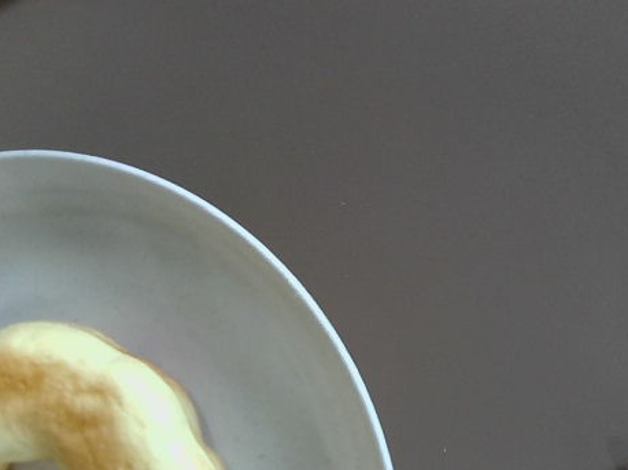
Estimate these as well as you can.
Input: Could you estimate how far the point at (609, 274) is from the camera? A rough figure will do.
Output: Roughly 30 centimetres.
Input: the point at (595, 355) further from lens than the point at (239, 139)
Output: nope
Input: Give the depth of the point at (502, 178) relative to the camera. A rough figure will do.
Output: The depth is 32 centimetres.
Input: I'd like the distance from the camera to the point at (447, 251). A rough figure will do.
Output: Looks like 33 centimetres.
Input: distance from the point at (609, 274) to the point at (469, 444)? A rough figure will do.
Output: 11 centimetres
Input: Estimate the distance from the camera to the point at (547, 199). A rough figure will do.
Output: Approximately 31 centimetres.
